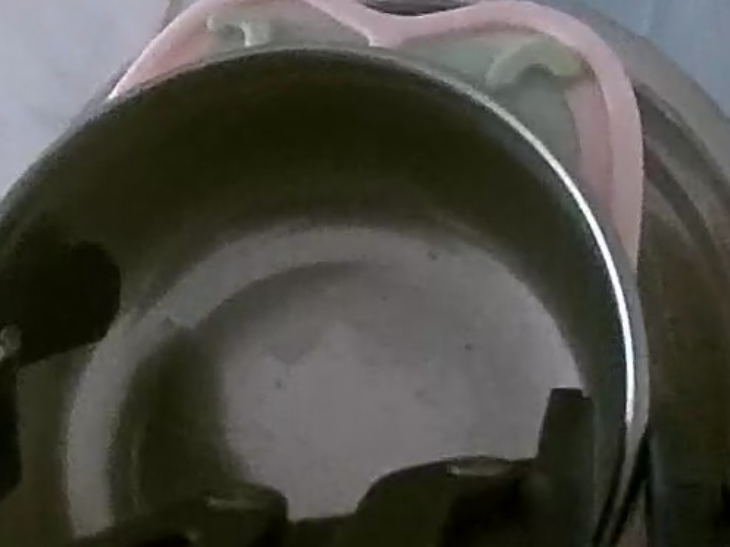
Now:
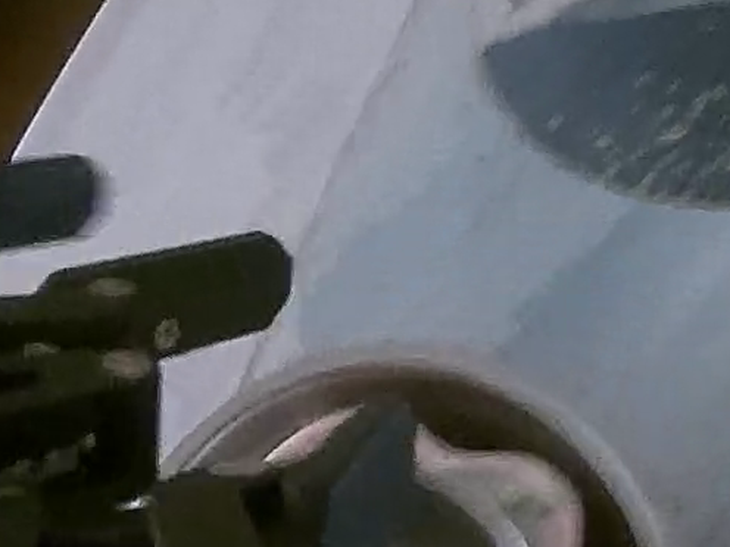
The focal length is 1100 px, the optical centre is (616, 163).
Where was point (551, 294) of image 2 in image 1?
out of view
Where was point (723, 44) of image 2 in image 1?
out of view
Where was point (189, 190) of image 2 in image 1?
out of view
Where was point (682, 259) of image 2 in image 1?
out of view
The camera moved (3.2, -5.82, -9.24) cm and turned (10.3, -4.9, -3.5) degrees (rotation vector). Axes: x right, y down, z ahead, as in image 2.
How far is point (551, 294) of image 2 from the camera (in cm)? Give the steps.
Same point in image 1: out of view, so can't triangulate
Depth by eye ≈ 40.3 cm
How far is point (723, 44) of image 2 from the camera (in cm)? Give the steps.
Same point in image 1: out of view, so can't triangulate
Depth by eye ≈ 45.5 cm
